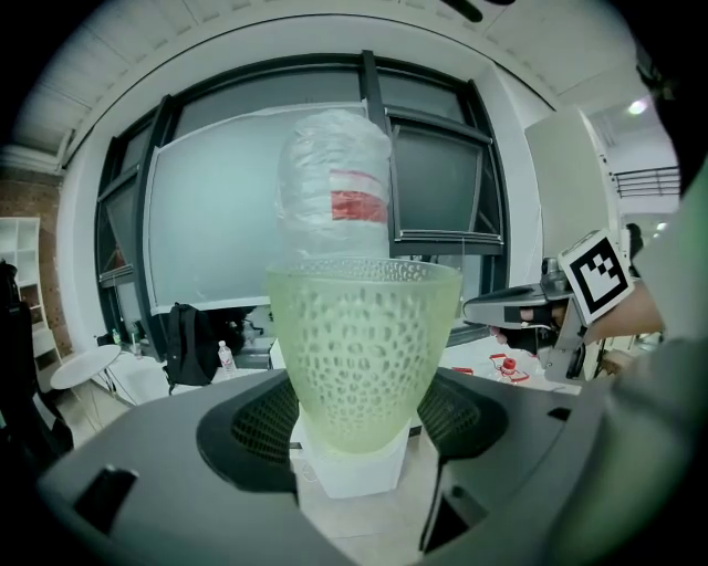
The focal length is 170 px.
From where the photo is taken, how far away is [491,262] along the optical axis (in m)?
1.077

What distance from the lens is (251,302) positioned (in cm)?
87.3

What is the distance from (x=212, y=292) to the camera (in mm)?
832

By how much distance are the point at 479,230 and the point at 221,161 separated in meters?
1.875

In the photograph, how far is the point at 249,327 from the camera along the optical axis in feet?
3.272

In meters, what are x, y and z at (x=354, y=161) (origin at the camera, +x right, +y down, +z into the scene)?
(-0.004, -0.231, 0.273)

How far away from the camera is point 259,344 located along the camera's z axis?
1.015m

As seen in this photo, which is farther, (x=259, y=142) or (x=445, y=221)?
(x=445, y=221)

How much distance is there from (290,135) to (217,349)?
43.99 inches

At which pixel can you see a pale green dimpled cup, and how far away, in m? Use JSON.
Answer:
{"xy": [362, 348], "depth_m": 0.051}

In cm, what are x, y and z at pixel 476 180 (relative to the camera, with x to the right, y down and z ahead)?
(92.8, -80.7, 101.4)

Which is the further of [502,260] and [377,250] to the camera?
[502,260]

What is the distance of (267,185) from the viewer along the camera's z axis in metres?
0.786

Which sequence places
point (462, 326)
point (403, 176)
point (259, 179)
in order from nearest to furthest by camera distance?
point (259, 179)
point (403, 176)
point (462, 326)

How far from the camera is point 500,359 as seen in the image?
0.654 meters

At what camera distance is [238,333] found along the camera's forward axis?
98.2 centimetres

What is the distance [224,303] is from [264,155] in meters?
0.908

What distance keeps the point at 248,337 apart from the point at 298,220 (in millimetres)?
1084
